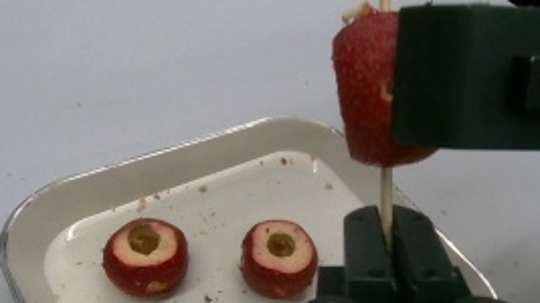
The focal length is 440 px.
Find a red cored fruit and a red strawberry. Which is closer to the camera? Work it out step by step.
Red cored fruit: pixel (146, 253), depth ≈ 15.8 cm
Red strawberry: pixel (365, 39), depth ≈ 7.6 cm
Compare the depths: 7.6 < 15.8
Closer: red strawberry
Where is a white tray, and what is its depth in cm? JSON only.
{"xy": [267, 170], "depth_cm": 21.8}
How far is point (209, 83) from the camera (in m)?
0.256
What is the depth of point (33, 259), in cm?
15.8
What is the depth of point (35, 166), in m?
0.192
